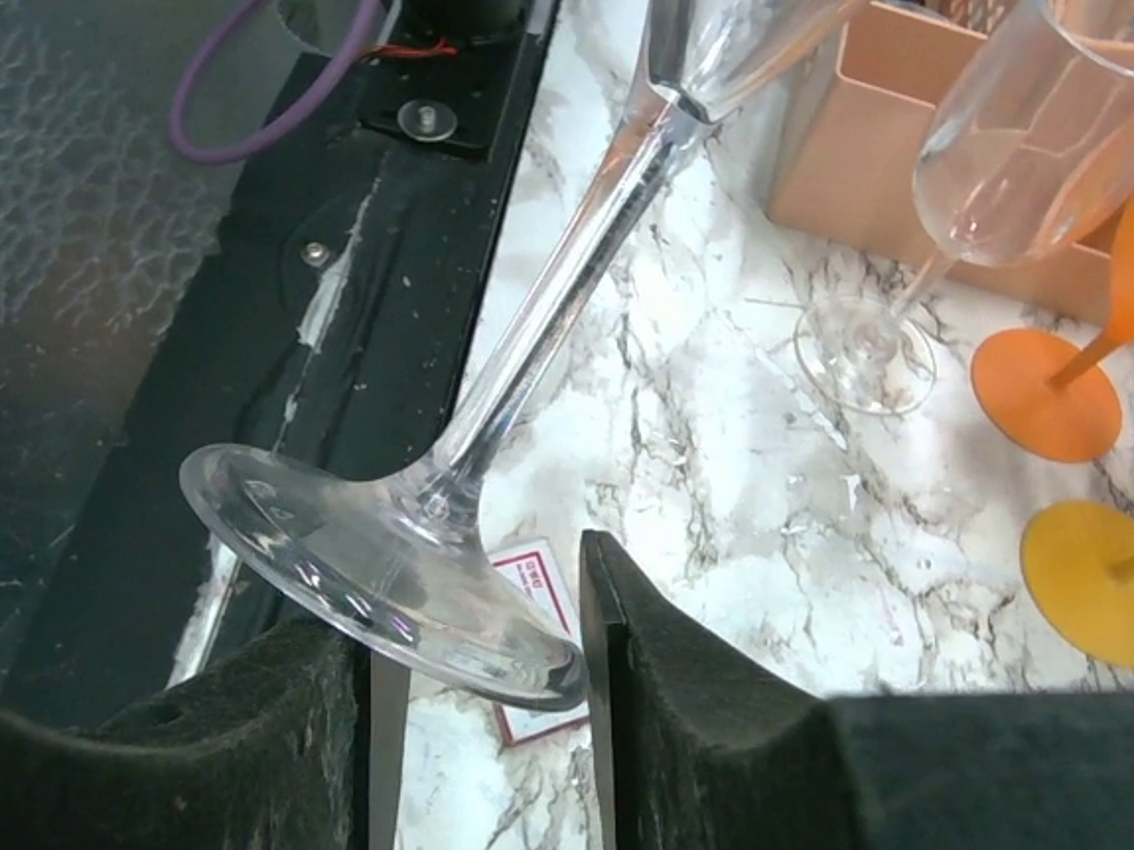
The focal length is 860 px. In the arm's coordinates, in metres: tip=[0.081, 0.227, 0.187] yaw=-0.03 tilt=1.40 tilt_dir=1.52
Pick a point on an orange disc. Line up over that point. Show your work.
Orange disc: pixel (1060, 423)
Where the gripper would land: (453, 743)
Offset right in the picture ≈ 0.278 m
Offset up in the picture ≈ 0.148 m
Picture right, in the arm's axes = (cos(yaw), sin(yaw)) = (cos(-0.03), sin(-0.03)) = (1.000, -0.030)
Picture up, in the arm's axes = (-sin(yaw), cos(yaw)) = (0.030, 1.000)
Move = offset right * picture right + offset up * picture up = 0.278 * (1.000, -0.030) + 0.148 * (0.030, 1.000) = (0.282, 0.140) m
Target = tip + move = (0.081, 0.227) + (0.282, 0.140) = (0.363, 0.367) m
Distance to move = sqrt(0.282^2 + 0.140^2) = 0.315 m
Lined up already (within 0.02 m)? 0.315 >= 0.02, so no
